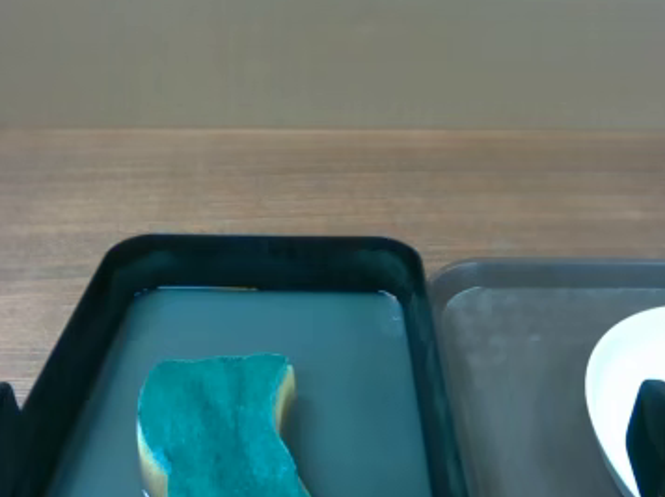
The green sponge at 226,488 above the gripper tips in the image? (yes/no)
No

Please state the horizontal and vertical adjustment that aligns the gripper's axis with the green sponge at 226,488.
Left 3.9 centimetres and down 13.1 centimetres

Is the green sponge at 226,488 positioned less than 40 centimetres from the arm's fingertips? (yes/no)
Yes

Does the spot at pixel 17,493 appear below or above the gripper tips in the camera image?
Below

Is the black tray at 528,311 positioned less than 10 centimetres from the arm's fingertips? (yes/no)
No

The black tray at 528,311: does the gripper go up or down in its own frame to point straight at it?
Down

